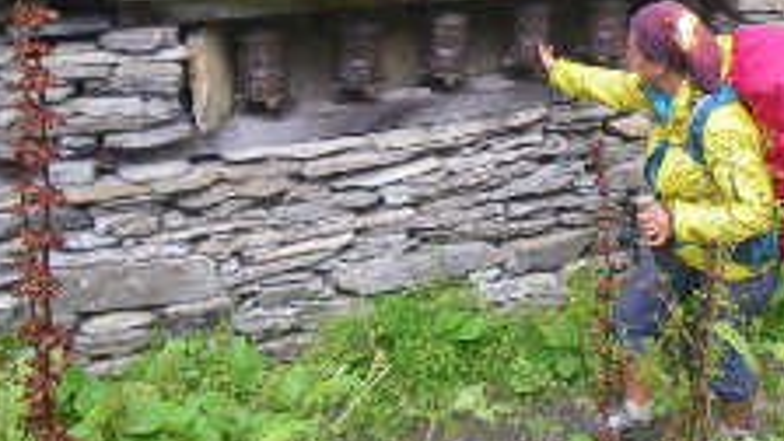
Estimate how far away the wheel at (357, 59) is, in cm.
380.6
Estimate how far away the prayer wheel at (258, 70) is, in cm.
365.0
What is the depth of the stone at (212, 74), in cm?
347.0
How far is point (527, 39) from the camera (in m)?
4.043
